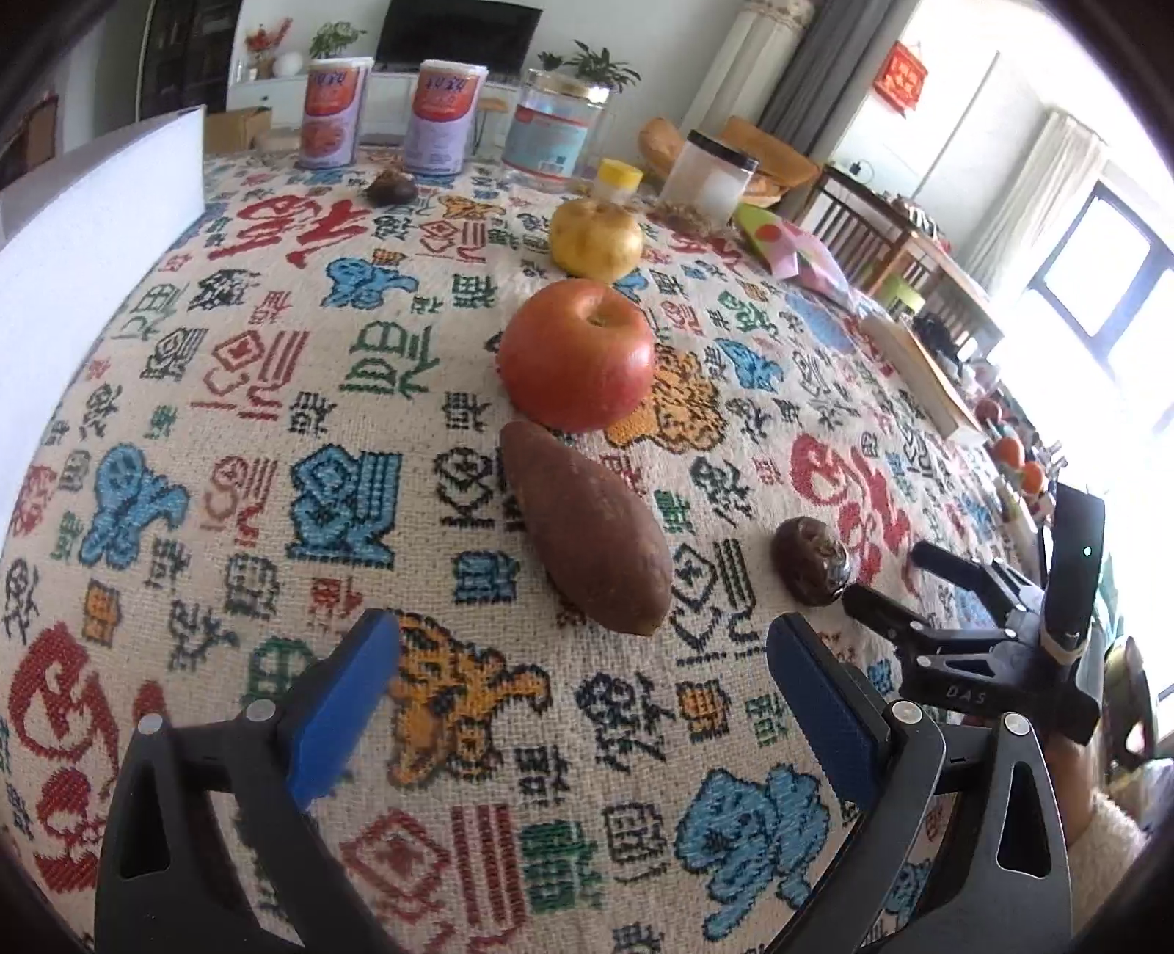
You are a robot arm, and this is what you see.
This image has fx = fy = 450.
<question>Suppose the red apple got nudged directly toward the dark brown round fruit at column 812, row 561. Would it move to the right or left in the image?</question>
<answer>right</answer>
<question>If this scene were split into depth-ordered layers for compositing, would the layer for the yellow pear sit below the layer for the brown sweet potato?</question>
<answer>yes</answer>
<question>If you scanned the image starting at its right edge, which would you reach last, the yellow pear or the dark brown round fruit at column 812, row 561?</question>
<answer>the yellow pear</answer>
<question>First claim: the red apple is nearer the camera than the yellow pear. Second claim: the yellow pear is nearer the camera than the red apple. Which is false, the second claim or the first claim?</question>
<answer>the second claim</answer>
